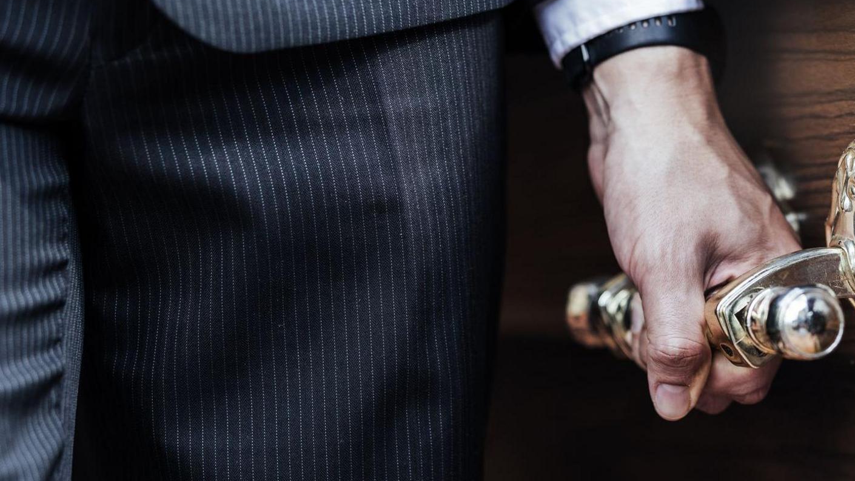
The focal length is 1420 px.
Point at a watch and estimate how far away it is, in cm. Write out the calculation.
Pixel: (650, 34)
Opposite edges: (563, 59), (722, 28)
Size in pixels = sqrt((722 - 563)^2 + (59 - 28)^2) = 162 px
True size: about 7.5 cm
Depth = focal length * true size / size in pixels = 1420 * 7.5 / 162 = 65.7 cm
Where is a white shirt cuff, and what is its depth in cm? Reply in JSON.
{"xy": [609, 9], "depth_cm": 65.3}
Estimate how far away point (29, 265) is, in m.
0.542
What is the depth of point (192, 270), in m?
0.589
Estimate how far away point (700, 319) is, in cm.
58.7
